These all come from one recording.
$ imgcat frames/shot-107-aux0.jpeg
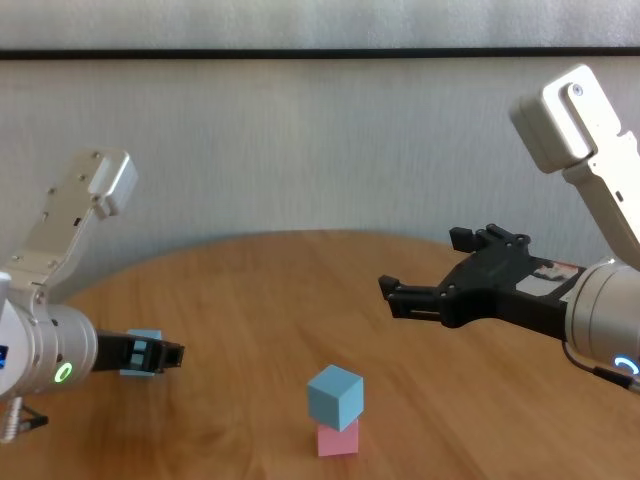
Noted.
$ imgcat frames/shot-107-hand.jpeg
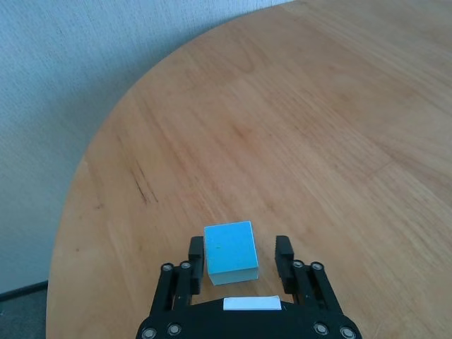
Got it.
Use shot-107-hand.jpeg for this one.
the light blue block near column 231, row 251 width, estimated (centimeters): 3.1
